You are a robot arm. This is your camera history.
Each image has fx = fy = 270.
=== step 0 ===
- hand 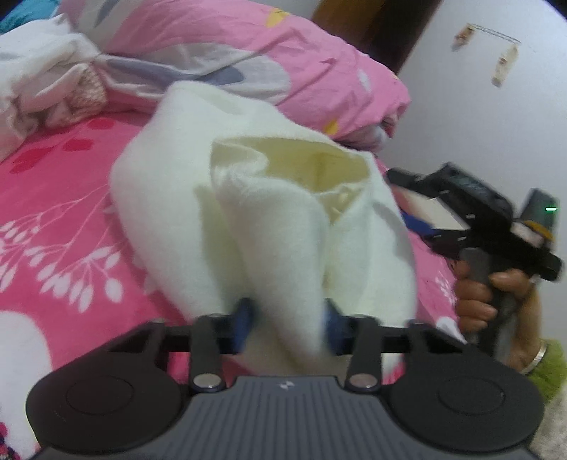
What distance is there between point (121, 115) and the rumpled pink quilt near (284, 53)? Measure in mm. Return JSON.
{"estimate_mm": 333}
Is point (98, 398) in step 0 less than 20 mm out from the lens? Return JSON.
{"estimate": false}
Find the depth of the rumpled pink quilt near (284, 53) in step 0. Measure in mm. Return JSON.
{"estimate_mm": 426}
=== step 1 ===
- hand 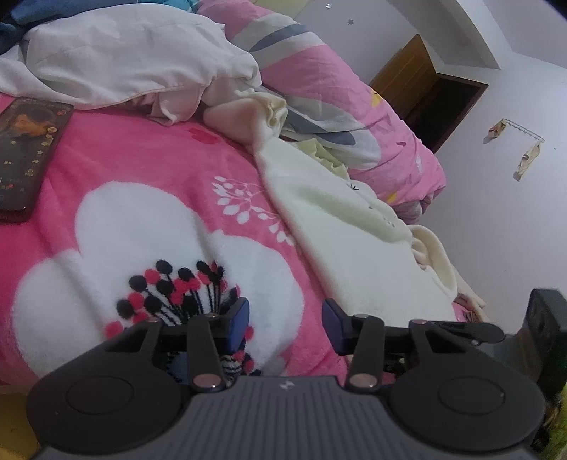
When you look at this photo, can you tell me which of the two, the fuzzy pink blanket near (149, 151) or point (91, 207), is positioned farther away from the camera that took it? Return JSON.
{"estimate": "fuzzy pink blanket near (149, 151)"}
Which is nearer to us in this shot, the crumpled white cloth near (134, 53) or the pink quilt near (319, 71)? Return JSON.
{"estimate": "crumpled white cloth"}
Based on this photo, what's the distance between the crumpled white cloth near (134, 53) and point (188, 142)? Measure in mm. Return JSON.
{"estimate_mm": 148}
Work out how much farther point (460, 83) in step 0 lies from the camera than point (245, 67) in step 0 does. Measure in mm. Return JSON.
{"estimate_mm": 836}
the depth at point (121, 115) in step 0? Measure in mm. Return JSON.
{"estimate_mm": 372}
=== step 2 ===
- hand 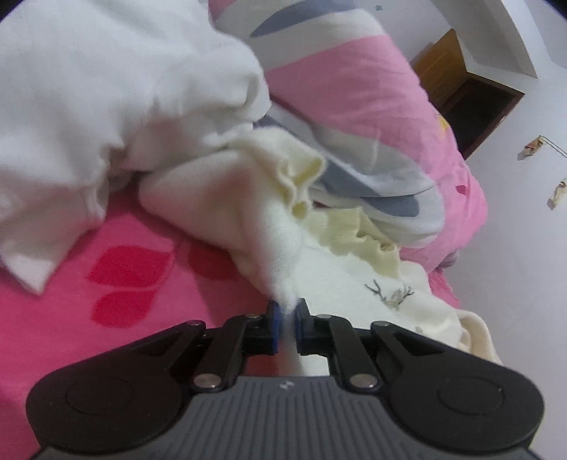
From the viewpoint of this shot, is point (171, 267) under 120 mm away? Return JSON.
{"estimate": false}
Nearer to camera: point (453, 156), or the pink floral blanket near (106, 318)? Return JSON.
{"estimate": "pink floral blanket near (106, 318)"}
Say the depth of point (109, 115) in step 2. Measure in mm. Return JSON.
{"estimate_mm": 88}
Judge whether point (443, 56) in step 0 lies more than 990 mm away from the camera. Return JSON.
{"estimate": true}
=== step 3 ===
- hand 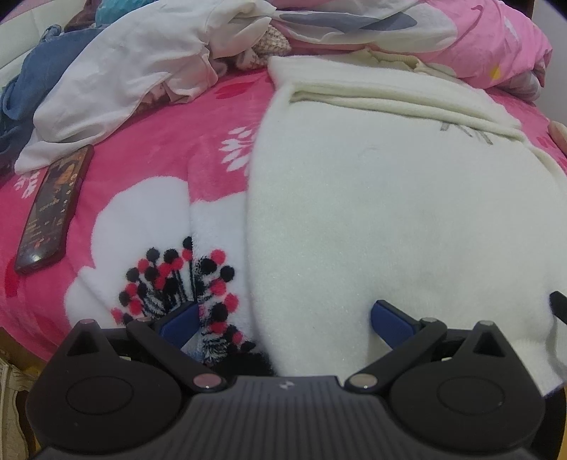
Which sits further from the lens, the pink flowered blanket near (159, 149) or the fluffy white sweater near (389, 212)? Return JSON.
{"estimate": "pink flowered blanket"}
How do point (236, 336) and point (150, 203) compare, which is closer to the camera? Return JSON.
{"estimate": "point (236, 336)"}
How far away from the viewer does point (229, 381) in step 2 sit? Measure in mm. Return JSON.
{"estimate_mm": 62}
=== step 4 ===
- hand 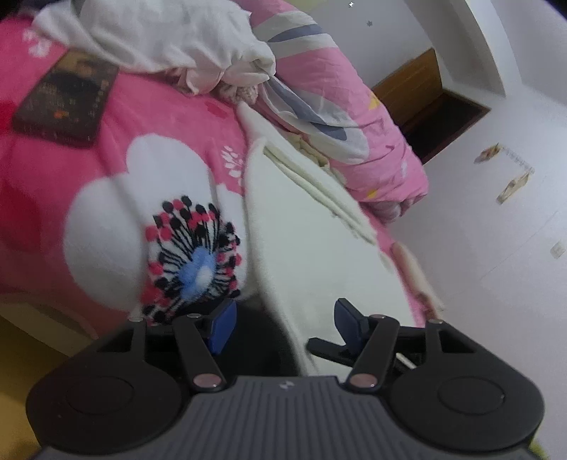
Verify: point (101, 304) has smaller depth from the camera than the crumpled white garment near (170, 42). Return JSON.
{"estimate": true}
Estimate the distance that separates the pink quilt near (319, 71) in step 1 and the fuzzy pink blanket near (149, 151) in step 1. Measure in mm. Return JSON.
{"estimate_mm": 435}
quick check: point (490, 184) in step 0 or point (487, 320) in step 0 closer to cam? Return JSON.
{"estimate": "point (487, 320) in step 0"}
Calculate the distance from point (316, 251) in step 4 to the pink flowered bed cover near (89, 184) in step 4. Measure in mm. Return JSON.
{"estimate_mm": 255}
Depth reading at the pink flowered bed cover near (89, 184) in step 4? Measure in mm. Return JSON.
{"estimate_mm": 138}
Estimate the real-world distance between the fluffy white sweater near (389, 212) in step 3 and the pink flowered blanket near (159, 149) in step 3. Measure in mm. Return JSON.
{"estimate_mm": 221}
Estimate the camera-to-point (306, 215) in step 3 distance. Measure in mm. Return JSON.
{"estimate_mm": 172}
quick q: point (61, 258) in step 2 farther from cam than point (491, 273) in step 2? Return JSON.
{"estimate": false}
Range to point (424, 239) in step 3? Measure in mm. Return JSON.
{"estimate_mm": 161}
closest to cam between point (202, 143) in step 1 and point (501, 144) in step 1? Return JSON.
{"estimate": "point (202, 143) in step 1"}
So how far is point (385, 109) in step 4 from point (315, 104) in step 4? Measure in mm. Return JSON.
{"estimate_mm": 381}
